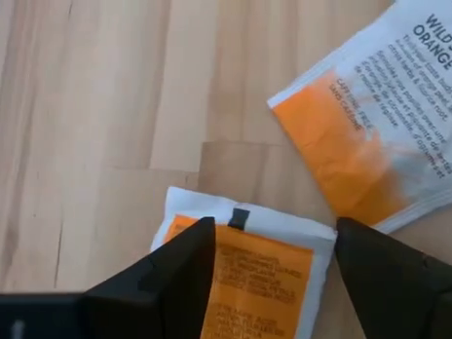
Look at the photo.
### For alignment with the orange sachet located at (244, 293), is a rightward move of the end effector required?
no

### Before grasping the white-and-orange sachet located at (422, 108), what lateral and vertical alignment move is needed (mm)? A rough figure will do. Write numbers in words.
forty-one millimetres to the right / forty-three millimetres up

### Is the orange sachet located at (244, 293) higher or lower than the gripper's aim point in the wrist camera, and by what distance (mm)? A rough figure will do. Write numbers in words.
fourteen millimetres down

